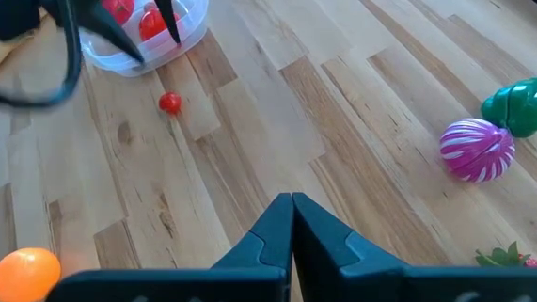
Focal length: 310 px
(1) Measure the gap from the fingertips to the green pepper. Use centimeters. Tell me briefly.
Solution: Looks like 25.5 cm.
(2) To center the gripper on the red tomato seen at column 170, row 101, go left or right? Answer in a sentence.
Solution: That's left.
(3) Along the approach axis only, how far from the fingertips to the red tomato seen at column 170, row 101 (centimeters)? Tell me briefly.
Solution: About 26.0 cm.
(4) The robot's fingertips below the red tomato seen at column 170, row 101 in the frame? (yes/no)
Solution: Yes.
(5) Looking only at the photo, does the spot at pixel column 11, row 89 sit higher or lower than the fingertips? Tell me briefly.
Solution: The spot at pixel column 11, row 89 is higher in the photo.
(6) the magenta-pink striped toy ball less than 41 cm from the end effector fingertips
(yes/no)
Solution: Yes
